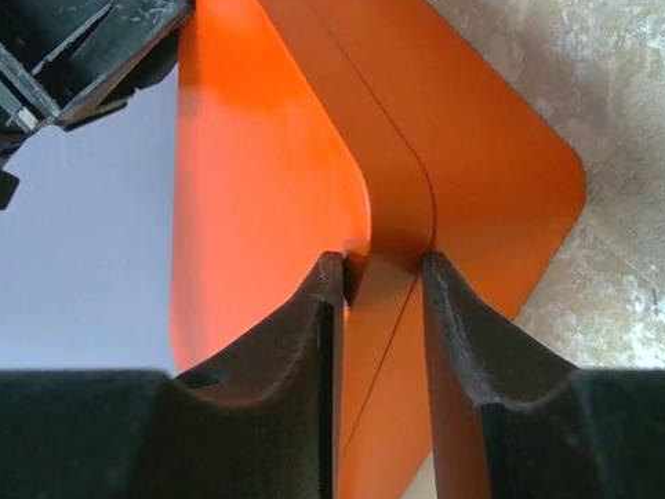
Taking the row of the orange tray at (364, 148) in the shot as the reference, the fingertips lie below it.
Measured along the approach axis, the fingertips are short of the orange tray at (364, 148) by 17 mm.
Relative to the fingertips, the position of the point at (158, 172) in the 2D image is higher.
